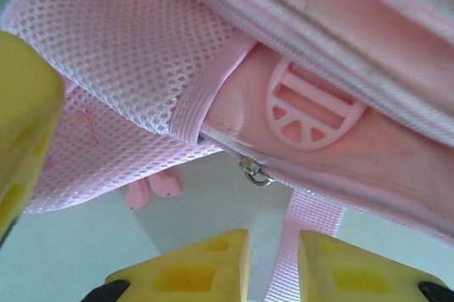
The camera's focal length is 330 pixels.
Looking at this image, would you say the round pink buckle near (311, 110) sits more than 8 cm from the gripper's fingertips in a direct line? Answer yes or no.
No
Should the pink webbing strap near (311, 215) go down or up in the frame in order to reach the round pink buckle near (311, 110)?
Up
Along the image's horizontal axis, which side of the pink webbing strap near (311, 215) do the jaws fall on?
Left
